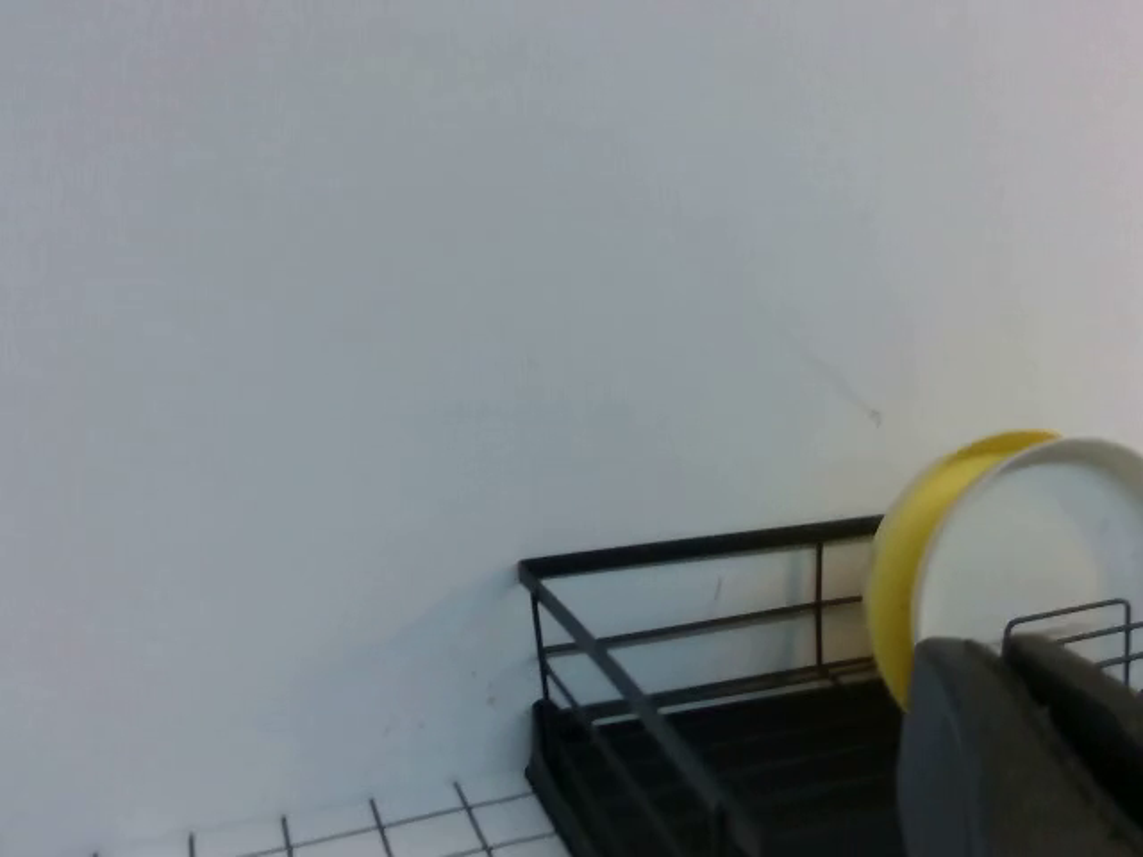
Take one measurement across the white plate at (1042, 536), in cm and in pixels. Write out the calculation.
True size ~ 9.6 cm
Edge pixels: (1027, 450), (1027, 613)
Size in pixels = 613 - 450 = 163 px
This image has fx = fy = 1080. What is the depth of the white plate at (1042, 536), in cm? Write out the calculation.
Distance from the camera = focal length * true size / size in pixels = 1080 * 9.6 / 163 = 63.6 cm
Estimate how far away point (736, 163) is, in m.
0.60
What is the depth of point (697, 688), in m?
0.68
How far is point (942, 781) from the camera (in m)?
0.10
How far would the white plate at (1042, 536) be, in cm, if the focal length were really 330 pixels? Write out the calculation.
Distance from the camera = focal length * true size / size in pixels = 330 * 9.6 / 163 = 19.4 cm
